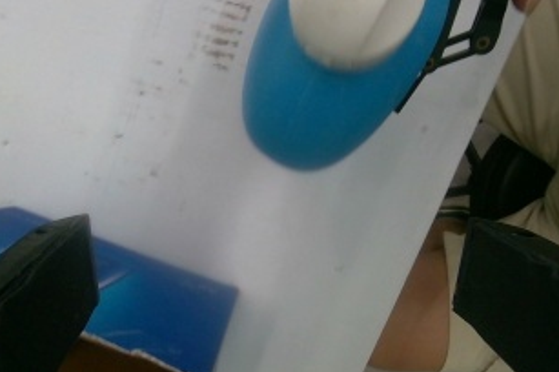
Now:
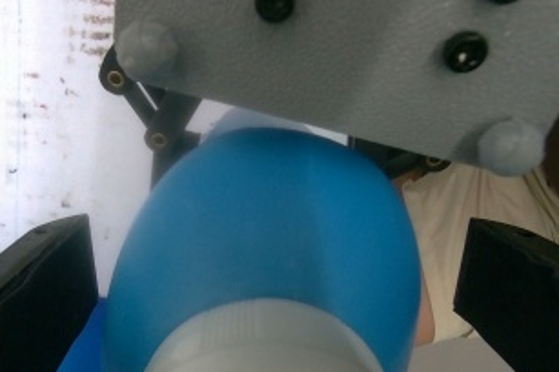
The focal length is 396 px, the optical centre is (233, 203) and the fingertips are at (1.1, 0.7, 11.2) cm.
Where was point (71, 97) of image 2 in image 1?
[184, 85]
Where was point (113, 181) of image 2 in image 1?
[200, 162]
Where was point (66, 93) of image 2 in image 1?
[180, 82]
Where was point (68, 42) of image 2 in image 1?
[193, 42]
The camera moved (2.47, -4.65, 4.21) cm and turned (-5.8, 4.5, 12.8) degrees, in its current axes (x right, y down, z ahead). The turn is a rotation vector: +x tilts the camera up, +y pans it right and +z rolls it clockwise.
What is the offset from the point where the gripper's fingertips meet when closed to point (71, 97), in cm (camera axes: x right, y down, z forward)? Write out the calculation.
In image 1: (184, 85)
Lens distortion: small
With the camera's turn undone = (184, 85) rotated by (5.8, -4.5, -12.8) degrees = (119, 56)
Disparity in x = 119 − 71 = 48 px
Pixels from centre = 119 − 233 = -114 px
Depth = (focal length × move right − pixels from centre × move ahead) / disparity = (396 × 2.47 − (-114) × 4.21) / 48 = (978.12 − (-479.94)) / 48 = 1458.06 / 48 = 30.4 cm
Right of the camera = (x − centre x) × depth / focal length = (71 − 233) × 30.4 / 396 = -12.4 cm
Down from the camera = (y − centre y) × depth / focal length = (97 − 203) × 30.4 / 396 = -8.1 cm
From the fingertips = (right, down, depth) − fingertips = (-12.4, -8.1, 30.4) − (1.1, 0.7, 11.2) = (-13.5, -8.8, 19.2) cm
Would the fingertips close on that exact spot? no
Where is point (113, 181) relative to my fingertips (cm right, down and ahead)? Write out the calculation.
In image 1: (200, 162)
Lens distortion: small
With the camera's turn undone = (200, 162) rotated by (5.8, -4.5, -12.8) degrees = (155, 133)
Disparity in y = 133 − 181 = -48 px
Pixels from centre = 133 − 203 = -70 px
Depth = (focal length × move down − pixels from centre × move ahead) / disparity = (396 × (-4.65) − (-70) × 4.21) / (-48) = (-1841.4 − (-294.7)) / (-48) = -1546.7 / (-48) = 32.2 cm
Right of the camera = (x − centre x) × depth / focal length = (113 − 233) × 32.2 / 396 = -9.8 cm
Down from the camera = (y − centre y) × depth / focal length = (181 − 203) × 32.2 / 396 = -1.8 cm
From the fingertips = (right, down, depth) − fingertips = (-9.8, -1.8, 32.2) − (1.1, 0.7, 11.2) = (-10.9, -2.5, 21.0) cm
Would the fingertips close on that exact spot? no
